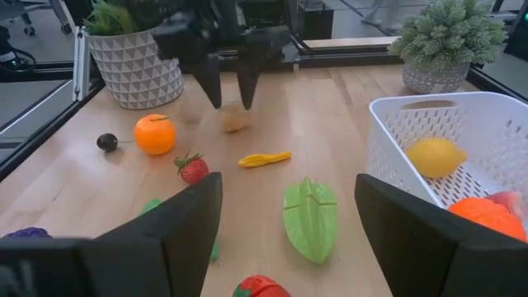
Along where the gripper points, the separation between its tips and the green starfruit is 0.098 meters.
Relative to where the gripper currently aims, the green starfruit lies 0.031 meters right and 0.083 meters down.
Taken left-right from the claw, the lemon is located 0.169 meters right.
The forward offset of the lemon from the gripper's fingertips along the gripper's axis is 0.164 meters.
